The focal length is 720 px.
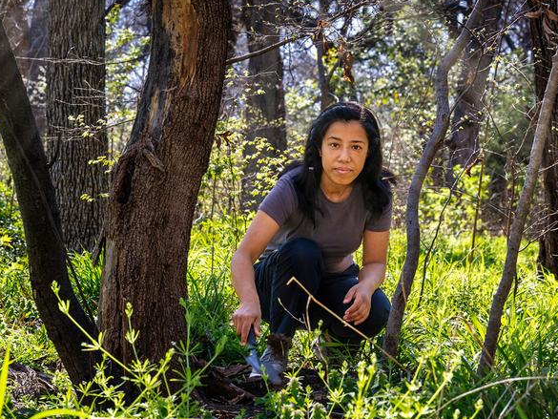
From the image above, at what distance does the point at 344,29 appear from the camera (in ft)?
14.7

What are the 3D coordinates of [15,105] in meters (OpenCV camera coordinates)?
(-0.98, -0.39, 2.71)

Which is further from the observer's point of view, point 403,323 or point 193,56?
point 403,323

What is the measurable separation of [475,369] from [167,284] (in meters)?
1.27

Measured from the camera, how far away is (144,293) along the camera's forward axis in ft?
9.61

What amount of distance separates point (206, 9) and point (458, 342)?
68.6 inches

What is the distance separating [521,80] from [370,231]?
930 cm

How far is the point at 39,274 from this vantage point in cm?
277

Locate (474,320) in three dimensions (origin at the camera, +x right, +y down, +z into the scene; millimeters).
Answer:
(775, 438, 2847)

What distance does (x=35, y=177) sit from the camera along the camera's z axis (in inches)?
106

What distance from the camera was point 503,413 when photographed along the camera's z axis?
178cm

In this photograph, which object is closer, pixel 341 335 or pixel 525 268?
pixel 341 335

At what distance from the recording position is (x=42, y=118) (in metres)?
16.6

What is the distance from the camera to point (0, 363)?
3309mm

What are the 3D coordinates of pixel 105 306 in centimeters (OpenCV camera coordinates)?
(-71, 40, 297)

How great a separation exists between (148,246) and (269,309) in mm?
754

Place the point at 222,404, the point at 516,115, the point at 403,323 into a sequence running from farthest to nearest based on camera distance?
the point at 516,115 > the point at 403,323 > the point at 222,404

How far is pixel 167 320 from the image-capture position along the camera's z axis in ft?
9.78

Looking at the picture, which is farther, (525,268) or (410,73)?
(410,73)

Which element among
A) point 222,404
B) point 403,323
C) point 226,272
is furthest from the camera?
point 226,272

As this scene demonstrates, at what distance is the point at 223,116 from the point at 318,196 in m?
2.75

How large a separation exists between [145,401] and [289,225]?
39.5 inches

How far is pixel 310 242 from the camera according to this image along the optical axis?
10.5 ft
